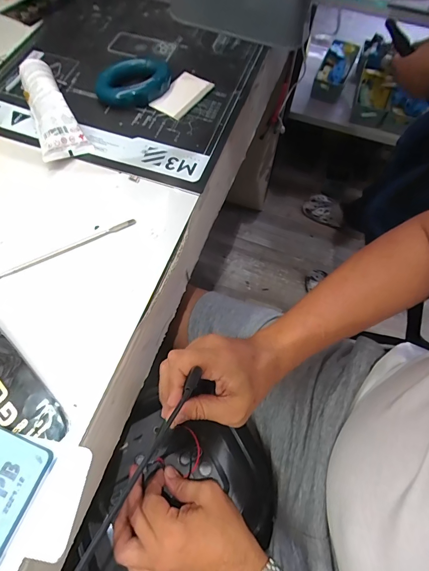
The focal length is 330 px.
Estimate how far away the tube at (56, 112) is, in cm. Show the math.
Endpoints: (29, 56), (59, 160)
Physical size ≈ 13.0 cm
Apparent size = √((59 − 29)² + (160 − 56)²) = 108 px
Depth = focal length × physical size / apparent size = 330 × 13.0 / 108 = 39.7 cm
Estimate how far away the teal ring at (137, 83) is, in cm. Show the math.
Endpoints: (95, 85), (170, 81)
Physical size ≈ 9.7 cm
Apparent size = √((170 − 95)² + (85 − 81)²) = 75 px
Depth = focal length × physical size / apparent size = 330 × 9.7 / 75 = 42.7 cm
